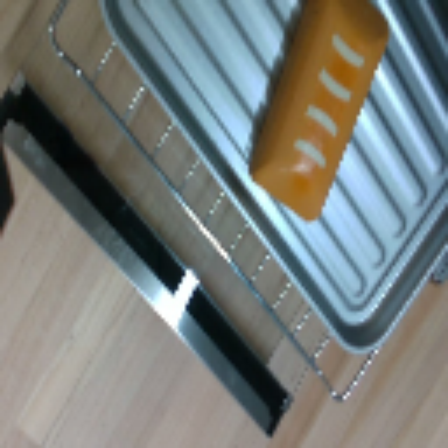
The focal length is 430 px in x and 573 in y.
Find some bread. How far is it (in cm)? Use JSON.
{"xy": [316, 103], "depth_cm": 25.1}
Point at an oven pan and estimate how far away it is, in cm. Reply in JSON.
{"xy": [211, 124], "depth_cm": 26.9}
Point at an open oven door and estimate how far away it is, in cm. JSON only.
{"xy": [159, 281], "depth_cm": 32.1}
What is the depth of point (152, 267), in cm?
32.0
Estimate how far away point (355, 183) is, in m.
0.294
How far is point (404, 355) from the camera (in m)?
0.424
